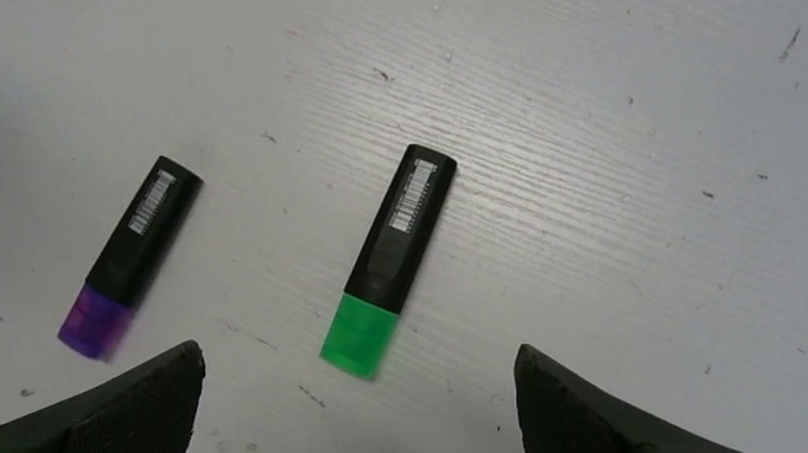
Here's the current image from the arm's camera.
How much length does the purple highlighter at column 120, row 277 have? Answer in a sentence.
I'd guess 10.4 centimetres.
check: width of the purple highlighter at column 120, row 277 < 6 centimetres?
yes
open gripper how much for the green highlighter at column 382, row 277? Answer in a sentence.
It measures about 2.5 centimetres.
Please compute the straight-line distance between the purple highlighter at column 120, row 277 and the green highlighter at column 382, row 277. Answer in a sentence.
The distance is about 12.8 centimetres.
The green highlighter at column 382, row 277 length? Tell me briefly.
10.4 centimetres or so.
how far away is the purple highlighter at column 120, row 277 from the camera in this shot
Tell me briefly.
About 27.4 centimetres.
